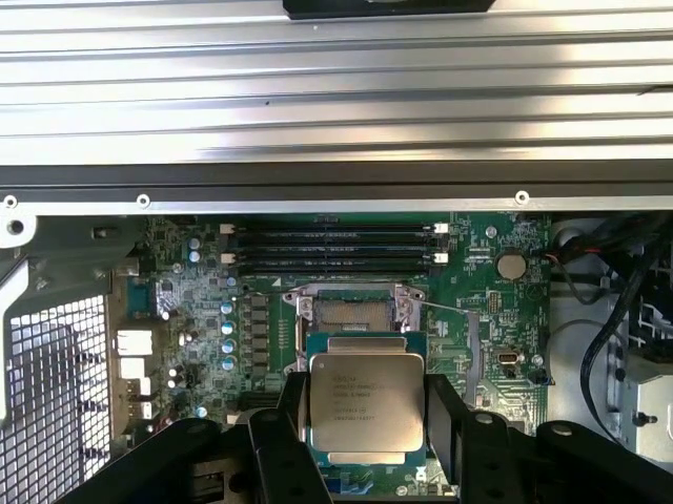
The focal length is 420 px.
what depth is the green motherboard at <201, 305> at

About 31.0 cm from the camera.

Roughly how far is the cpu at <365, 403> from the green motherboard at <201, 305> in the actual scene?

The distance is about 20.4 cm.

What depth would a depth sensor at the camera report for the cpu at <365, 403>?

Its depth is about 14.0 cm.

Looking at this photo, what's the depth of the open socket at <357, 311>?

30.2 cm or so.

I need to know: is the point at <633, 371> nearer the camera than the point at <138, 414> is? Reply YES or NO.

YES

Let me know the depth of the point at <375, 96>.

32.1 cm.

The point at <325, 141> — depth?

32.4 cm or so.

Now find how far the point at <538, 352> is from the point at <266, 330>.

Looks like 20.3 cm.

